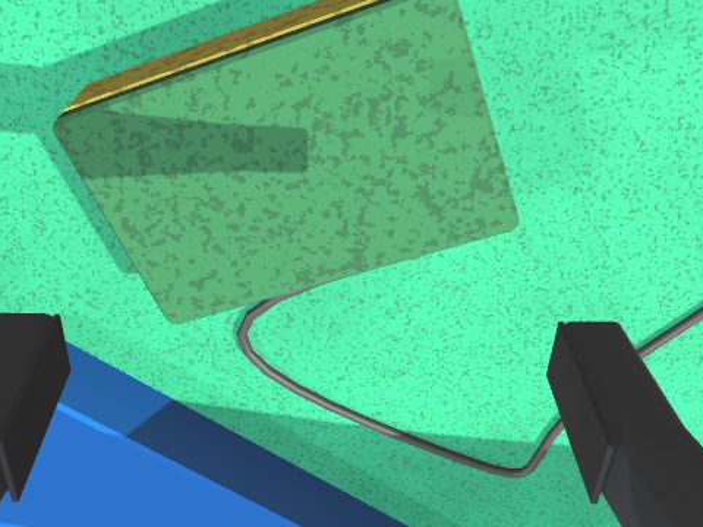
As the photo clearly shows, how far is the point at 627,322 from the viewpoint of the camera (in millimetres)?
250

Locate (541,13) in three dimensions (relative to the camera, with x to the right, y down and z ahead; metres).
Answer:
(0.047, -0.062, 0.198)

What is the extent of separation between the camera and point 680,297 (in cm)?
24.4

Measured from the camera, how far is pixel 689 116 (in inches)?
8.33

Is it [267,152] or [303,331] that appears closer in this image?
[267,152]

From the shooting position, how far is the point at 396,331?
0.834 ft

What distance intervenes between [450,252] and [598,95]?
0.061 metres

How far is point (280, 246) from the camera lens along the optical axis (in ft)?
0.679

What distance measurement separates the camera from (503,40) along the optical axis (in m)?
0.202

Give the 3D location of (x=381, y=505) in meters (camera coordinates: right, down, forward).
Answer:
(0.011, 0.092, 0.300)

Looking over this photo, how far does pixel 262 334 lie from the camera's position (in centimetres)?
25.6

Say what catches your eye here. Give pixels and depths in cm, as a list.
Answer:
- sponge [293, 152]: 19.2 cm

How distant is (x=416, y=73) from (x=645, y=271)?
0.104 meters

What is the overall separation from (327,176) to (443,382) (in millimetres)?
100

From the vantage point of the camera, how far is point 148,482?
0.959 ft

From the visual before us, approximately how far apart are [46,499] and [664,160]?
9.71 inches

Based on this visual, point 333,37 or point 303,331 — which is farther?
point 303,331
